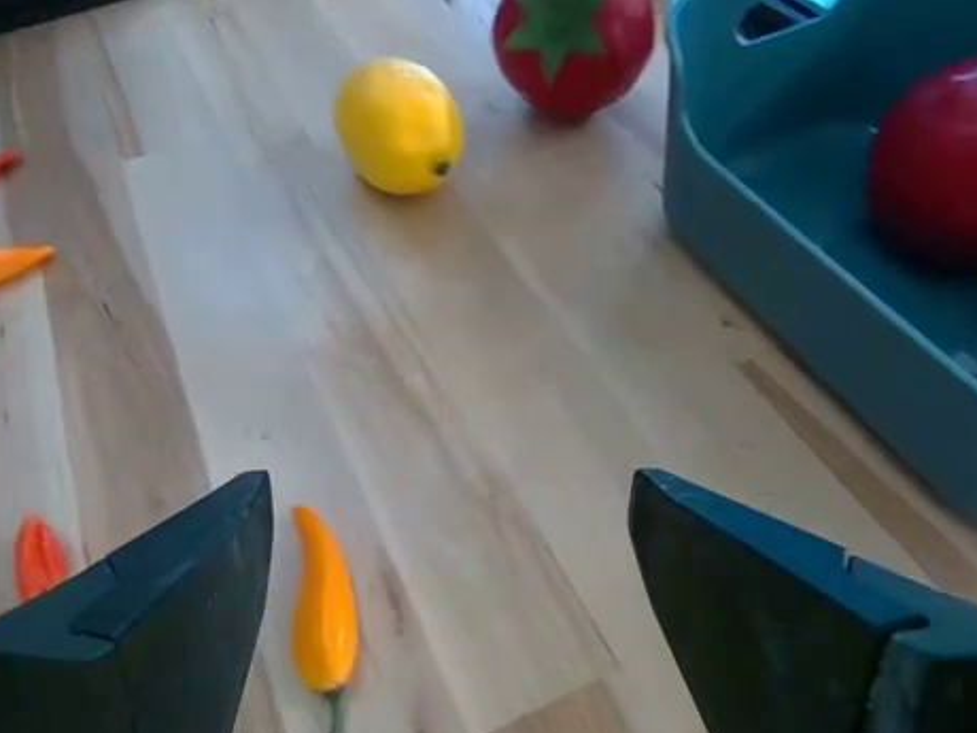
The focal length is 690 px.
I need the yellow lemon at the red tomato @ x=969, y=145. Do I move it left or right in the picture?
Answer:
right
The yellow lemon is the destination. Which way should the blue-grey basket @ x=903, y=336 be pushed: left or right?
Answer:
left
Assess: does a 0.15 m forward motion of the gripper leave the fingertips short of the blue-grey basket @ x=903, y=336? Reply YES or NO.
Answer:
NO
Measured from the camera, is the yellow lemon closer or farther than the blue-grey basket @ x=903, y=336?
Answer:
farther
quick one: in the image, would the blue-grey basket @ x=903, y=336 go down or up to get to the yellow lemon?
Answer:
up
